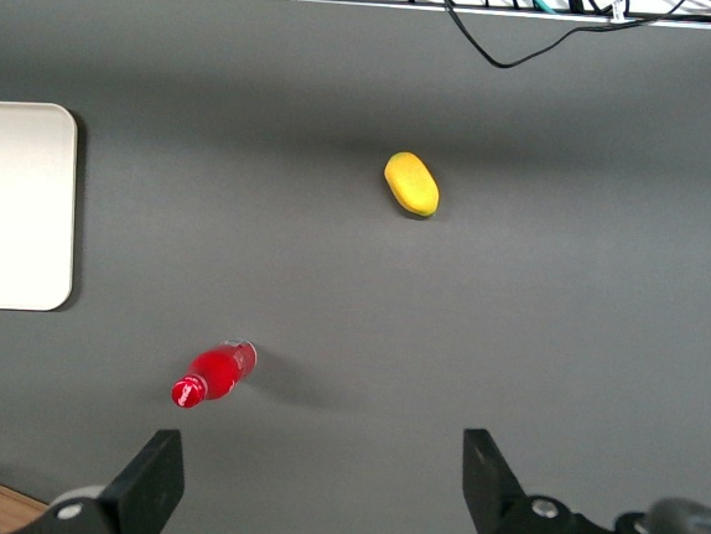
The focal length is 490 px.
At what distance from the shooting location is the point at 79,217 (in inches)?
24.82

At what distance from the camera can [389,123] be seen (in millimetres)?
626

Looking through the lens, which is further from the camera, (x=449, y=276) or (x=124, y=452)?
(x=124, y=452)

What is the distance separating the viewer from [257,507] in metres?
0.650

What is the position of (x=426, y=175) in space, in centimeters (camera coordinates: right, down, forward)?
(8.5, -11.0, 59.0)

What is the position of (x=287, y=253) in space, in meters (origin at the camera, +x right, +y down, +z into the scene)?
(-0.086, -0.017, 0.629)

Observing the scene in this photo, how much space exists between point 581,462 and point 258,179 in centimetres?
55.6

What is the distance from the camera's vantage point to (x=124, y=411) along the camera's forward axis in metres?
0.643

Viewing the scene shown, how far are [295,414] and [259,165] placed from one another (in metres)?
0.326

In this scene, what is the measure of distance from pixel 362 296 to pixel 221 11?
40.0 centimetres

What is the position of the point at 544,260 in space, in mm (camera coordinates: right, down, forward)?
(239, -8, 627)

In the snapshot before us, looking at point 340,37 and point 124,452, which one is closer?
point 340,37

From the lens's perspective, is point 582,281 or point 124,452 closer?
point 582,281

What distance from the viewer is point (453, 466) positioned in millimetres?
664

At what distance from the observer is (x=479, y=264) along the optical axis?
627 millimetres

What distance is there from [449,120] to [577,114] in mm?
160

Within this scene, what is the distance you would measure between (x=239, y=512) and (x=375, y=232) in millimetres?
412

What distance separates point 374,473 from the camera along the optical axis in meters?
0.643

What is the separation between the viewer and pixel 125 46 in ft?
2.040

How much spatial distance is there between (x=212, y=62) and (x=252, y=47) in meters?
0.053

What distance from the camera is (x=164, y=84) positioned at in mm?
624
